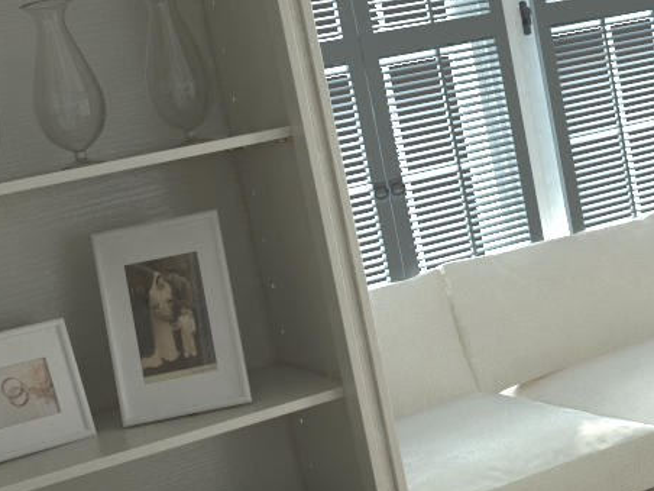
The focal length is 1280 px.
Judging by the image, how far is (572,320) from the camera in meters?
3.30

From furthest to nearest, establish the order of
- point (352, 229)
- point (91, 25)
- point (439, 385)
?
point (439, 385) → point (91, 25) → point (352, 229)

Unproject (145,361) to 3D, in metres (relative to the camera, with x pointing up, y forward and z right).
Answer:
(-0.18, 2.01, -0.28)

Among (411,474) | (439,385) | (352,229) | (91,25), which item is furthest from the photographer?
(439,385)

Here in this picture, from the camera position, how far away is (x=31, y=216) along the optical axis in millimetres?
2121

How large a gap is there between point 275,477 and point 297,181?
0.58 metres

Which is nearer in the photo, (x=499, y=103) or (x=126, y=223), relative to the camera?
(x=126, y=223)

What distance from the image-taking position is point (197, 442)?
2.24m

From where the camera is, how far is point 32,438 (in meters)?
1.96

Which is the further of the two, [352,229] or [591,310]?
[591,310]

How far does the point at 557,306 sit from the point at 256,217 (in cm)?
130

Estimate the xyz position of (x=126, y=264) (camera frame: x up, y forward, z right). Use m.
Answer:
(-0.03, 2.03, -0.31)

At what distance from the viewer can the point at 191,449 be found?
2233mm

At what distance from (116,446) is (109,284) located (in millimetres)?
277

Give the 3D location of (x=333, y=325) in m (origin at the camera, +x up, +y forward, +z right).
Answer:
(-0.12, 1.96, 0.01)

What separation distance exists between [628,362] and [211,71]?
1493 mm

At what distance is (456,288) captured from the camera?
10.7ft

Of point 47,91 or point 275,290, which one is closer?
point 47,91

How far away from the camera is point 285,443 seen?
230 cm

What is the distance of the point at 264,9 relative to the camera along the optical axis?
1.99 metres

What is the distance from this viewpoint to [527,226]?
3.44 metres

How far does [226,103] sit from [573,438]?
1045 mm

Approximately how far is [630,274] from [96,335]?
172cm
